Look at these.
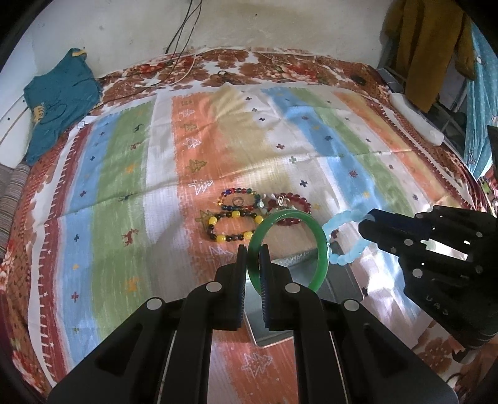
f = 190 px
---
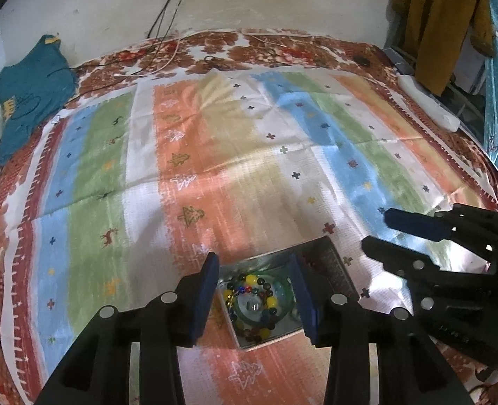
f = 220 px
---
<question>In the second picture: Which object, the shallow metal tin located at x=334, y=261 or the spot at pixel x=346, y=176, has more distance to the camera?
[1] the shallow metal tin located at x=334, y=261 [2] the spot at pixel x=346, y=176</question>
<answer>2</answer>
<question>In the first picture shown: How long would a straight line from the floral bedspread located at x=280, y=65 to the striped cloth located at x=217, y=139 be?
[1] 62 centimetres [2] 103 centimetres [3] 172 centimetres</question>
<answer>1</answer>
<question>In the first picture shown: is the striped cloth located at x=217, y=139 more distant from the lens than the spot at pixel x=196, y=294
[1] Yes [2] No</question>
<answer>1</answer>
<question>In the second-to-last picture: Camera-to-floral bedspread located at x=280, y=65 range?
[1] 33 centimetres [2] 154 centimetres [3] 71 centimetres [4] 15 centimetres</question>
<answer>3</answer>
